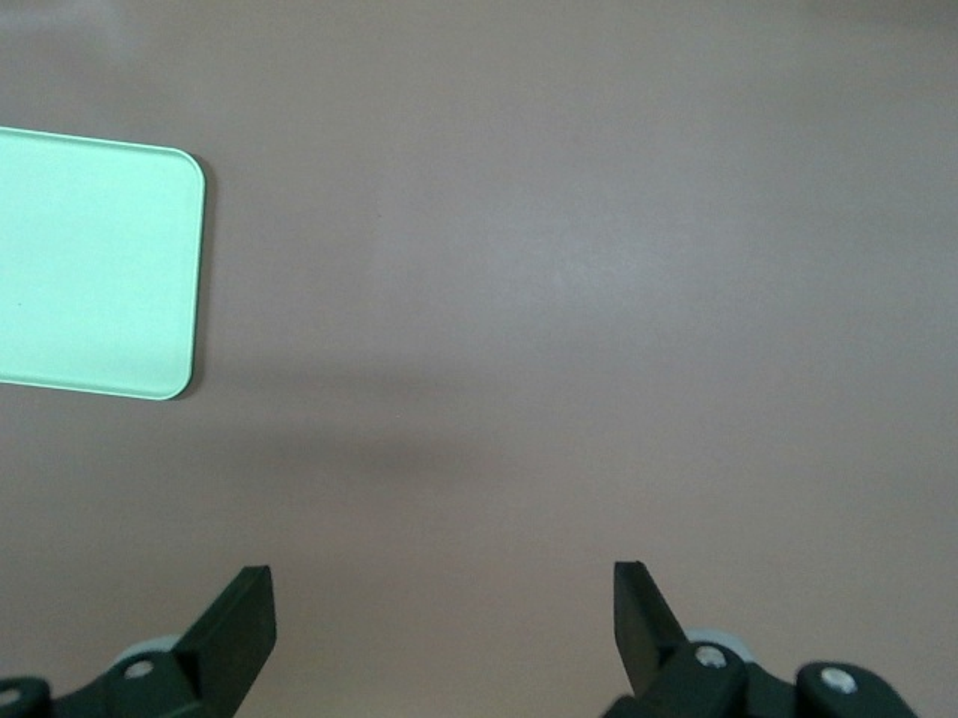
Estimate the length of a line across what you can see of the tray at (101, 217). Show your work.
True size: about 26.8 cm
Opposite edges: (87, 390), (103, 141)
Apparent size = sqrt((103 - 87)^2 + (390 - 141)^2) = 250 px
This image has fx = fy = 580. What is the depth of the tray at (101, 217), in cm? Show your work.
Distance from the camera = focal length * true size / apparent size = 580 * 26.8 / 250 = 62.2 cm
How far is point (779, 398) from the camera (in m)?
0.630
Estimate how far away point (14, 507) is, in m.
0.649
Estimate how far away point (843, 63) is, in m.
0.594
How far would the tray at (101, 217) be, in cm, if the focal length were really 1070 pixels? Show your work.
Distance from the camera = focal length * true size / apparent size = 1070 * 26.8 / 250 = 114.7 cm
